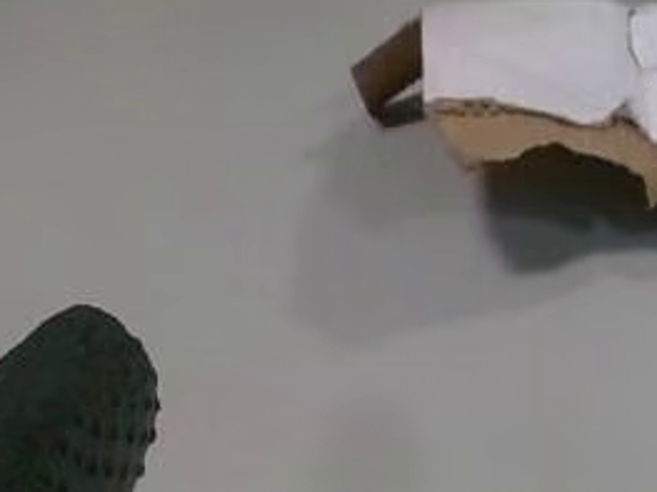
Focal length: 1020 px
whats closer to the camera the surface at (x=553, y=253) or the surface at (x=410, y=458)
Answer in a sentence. The surface at (x=410, y=458) sits closer.
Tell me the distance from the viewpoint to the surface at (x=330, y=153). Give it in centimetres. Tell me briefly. 32.4 cm from the camera.
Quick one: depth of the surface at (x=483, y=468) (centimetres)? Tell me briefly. Maybe 20.3 cm.
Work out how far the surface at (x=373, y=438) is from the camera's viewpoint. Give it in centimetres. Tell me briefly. Roughly 21.6 cm from the viewpoint.
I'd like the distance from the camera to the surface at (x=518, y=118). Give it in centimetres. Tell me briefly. Maybe 24.6 cm.
